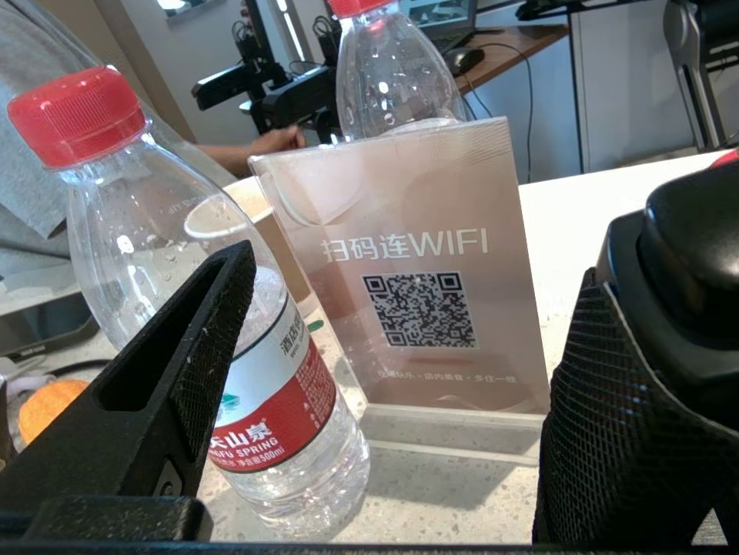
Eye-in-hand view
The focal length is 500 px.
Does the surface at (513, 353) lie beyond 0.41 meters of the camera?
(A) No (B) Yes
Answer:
A
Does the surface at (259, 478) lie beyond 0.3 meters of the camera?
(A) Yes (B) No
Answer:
B
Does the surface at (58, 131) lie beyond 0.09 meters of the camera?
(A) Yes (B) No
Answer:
A
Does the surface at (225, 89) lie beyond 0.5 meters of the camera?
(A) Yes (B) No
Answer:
A
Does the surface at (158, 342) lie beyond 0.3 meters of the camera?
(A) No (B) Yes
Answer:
A
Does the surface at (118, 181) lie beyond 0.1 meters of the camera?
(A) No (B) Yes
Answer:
B
